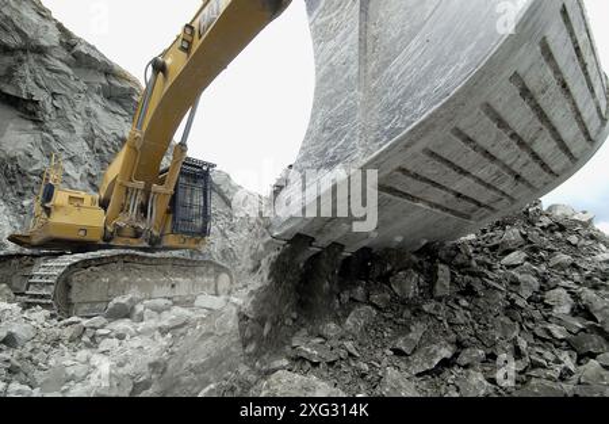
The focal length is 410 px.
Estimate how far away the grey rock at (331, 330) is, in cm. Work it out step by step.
Edge pixels: (319, 332), (342, 332)
True size ≈ 12.7 cm
Size in pixels = 342 − 319 = 23 px
Depth = focal length × true size / size in pixels = 410 × 12.7 / 23 = 226.4 cm
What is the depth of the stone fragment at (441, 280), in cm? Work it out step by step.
Edge pixels: (443, 264), (441, 297)
True size ≈ 22.0 cm
Size in pixels = √((443 − 441)² + (297 − 264)²) = 33 px
Depth = focal length × true size / size in pixels = 410 × 22.0 / 33 = 273.3 cm
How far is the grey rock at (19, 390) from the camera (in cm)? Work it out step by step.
Edge pixels: (4, 391), (33, 391)
True size ≈ 17.5 cm
Size in pixels = 33 − 4 = 29 px
Depth = focal length × true size / size in pixels = 410 × 17.5 / 29 = 247.4 cm
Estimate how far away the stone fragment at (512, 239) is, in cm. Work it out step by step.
Edge pixels: (500, 240), (525, 240)
True size ≈ 22.0 cm
Size in pixels = 525 − 500 = 25 px
Depth = focal length × true size / size in pixels = 410 × 22.0 / 25 = 360.8 cm
